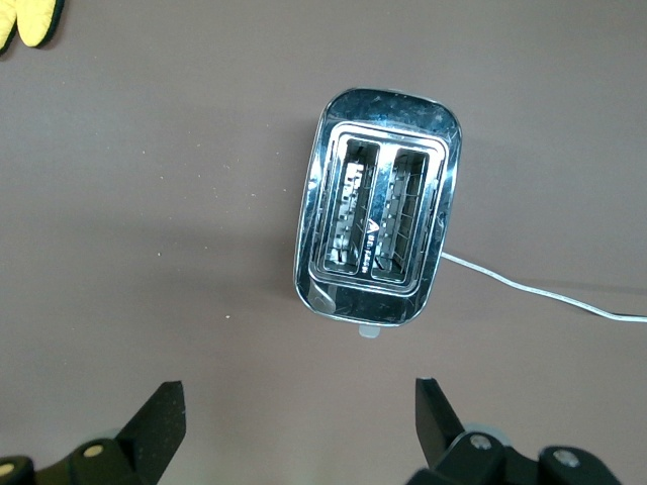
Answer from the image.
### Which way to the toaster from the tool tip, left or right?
Should be right.

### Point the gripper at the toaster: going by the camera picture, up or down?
Move up in the image.

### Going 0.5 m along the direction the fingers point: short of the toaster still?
Nope

